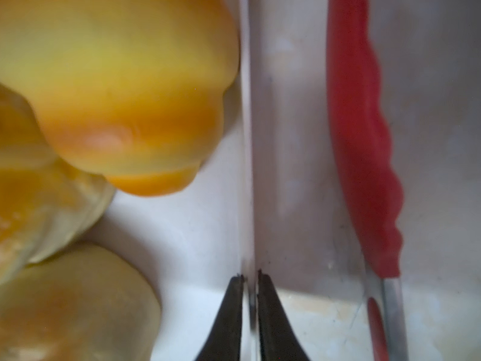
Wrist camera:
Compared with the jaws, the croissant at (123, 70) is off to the left.
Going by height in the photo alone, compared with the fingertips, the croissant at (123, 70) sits higher.
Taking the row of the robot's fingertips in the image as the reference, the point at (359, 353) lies below it.
